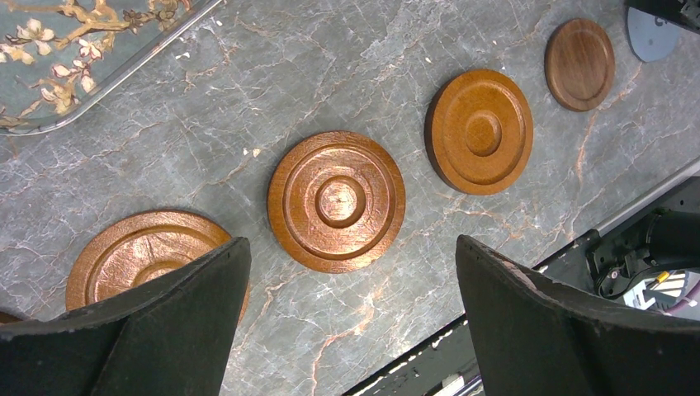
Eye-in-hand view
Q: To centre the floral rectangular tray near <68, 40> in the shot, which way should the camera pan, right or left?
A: left
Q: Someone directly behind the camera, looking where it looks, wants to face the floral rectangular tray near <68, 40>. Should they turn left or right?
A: left
